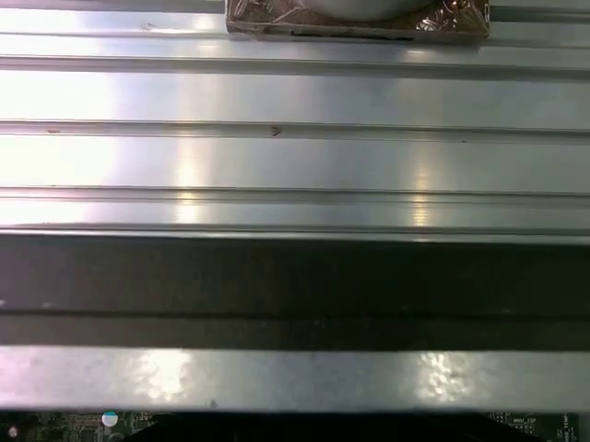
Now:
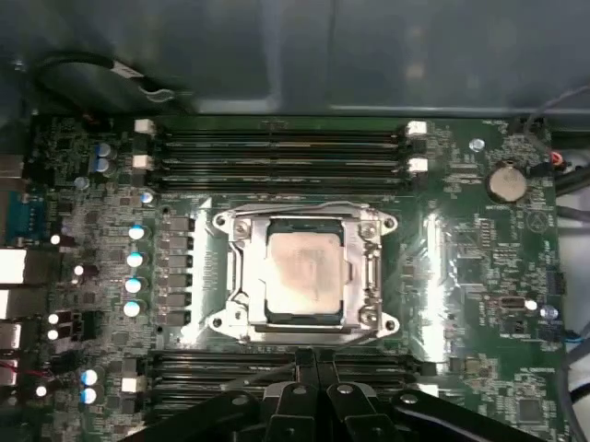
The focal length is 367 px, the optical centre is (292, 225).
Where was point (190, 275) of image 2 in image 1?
out of view
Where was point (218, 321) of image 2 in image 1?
out of view
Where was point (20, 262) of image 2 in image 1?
out of view
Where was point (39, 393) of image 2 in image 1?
out of view
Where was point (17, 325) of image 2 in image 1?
out of view
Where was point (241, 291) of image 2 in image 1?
out of view
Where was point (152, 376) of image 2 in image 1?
out of view
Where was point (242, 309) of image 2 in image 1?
out of view
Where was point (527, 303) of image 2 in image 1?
out of view
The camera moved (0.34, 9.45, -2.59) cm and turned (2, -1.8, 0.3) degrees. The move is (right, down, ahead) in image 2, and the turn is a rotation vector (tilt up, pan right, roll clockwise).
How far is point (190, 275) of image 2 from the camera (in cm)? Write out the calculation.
Match in image 1: out of view, so can't triangulate
Estimated depth ≈ 20.0 cm
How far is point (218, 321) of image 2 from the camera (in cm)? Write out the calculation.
Match in image 1: out of view, so can't triangulate
Estimated depth ≈ 19.8 cm
